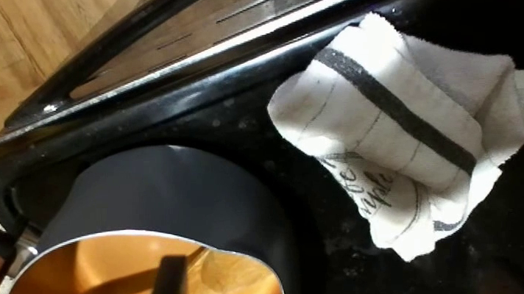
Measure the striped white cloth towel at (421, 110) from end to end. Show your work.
True size ~ 13.3 cm
Edge pixels: (340, 183), (484, 55)
Size in the image = sqrt((484 - 340)**2 + (183 - 55)**2) = 193 px
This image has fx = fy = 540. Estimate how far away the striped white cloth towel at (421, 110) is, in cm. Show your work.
Depth = focal length * true size / size in the image = 540 * 13.3 / 193 = 37.2 cm
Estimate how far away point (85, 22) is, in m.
1.35
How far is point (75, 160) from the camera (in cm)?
46.8
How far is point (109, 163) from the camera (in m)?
0.42
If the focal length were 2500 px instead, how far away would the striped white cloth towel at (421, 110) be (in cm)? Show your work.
Depth = focal length * true size / size in the image = 2500 * 13.3 / 193 = 172.3 cm
